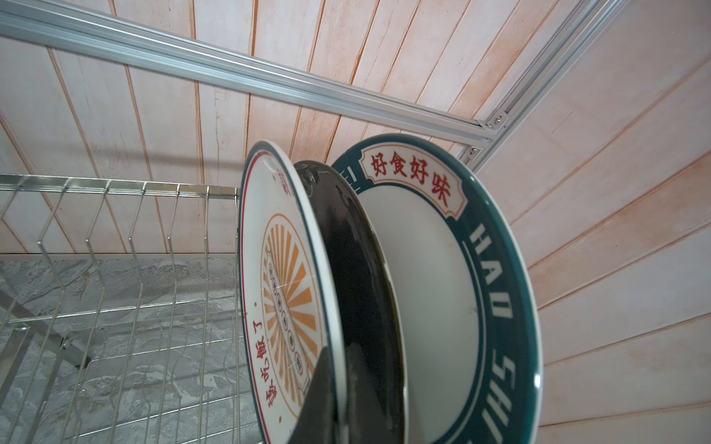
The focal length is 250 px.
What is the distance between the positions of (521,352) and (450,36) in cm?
40.0

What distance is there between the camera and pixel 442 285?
126 millimetres

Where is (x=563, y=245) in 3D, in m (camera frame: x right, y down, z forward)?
(0.344, 0.040, 0.379)

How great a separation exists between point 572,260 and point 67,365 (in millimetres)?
754

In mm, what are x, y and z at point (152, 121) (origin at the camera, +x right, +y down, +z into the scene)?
(-260, -126, 348)

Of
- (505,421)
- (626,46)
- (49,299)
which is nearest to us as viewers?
(505,421)

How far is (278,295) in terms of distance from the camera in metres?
0.171

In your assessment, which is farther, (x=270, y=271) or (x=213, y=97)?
(x=213, y=97)

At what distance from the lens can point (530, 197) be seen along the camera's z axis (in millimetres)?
420

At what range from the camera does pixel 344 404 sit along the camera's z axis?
0.069 m

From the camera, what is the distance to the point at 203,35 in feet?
0.964

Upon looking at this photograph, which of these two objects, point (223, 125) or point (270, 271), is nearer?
point (270, 271)

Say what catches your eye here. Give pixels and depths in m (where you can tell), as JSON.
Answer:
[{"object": "teal-rimmed plate", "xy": [496, 292], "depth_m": 0.096}, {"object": "black plate", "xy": [357, 269]}, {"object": "white sunburst plate", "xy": [284, 292], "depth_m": 0.162}]

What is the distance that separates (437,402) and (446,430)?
1.0cm

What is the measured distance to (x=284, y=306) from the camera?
0.163 meters

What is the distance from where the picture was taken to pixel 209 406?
384mm

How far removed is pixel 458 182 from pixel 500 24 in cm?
38.3

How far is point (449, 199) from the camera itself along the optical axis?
11.9 cm
